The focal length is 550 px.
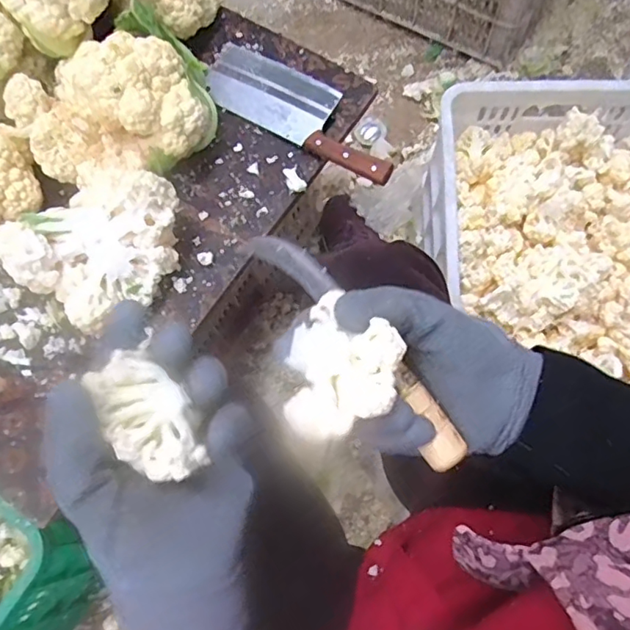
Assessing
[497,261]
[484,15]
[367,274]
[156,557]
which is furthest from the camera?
[484,15]

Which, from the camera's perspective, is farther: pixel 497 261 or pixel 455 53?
pixel 455 53

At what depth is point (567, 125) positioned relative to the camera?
30.74 inches

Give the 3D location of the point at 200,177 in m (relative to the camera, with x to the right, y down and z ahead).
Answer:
(-0.157, -0.188, 0.748)

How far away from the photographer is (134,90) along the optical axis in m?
0.635

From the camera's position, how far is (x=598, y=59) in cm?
116.4

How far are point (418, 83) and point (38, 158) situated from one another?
783 millimetres

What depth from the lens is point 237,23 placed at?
843 millimetres

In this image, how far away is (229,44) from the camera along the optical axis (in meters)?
0.805

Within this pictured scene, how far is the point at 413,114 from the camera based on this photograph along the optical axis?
1.123m

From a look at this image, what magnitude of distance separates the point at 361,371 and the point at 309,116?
558 mm

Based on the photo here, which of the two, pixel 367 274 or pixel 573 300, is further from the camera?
pixel 573 300

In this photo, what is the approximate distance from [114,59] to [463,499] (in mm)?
596

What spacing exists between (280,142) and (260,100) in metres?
0.075

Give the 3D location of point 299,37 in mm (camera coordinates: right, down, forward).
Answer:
(-36, -627, 1238)

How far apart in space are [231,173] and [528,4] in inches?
27.50

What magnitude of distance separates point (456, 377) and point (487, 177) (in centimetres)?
56.9

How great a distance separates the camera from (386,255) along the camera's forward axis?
18.38 inches

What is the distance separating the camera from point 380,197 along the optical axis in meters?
0.982

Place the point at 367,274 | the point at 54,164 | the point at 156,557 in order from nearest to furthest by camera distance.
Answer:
the point at 156,557
the point at 367,274
the point at 54,164

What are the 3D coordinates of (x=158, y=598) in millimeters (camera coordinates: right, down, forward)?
(-78, 142, 274)

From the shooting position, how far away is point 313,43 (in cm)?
123.3

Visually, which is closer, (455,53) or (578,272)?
(578,272)
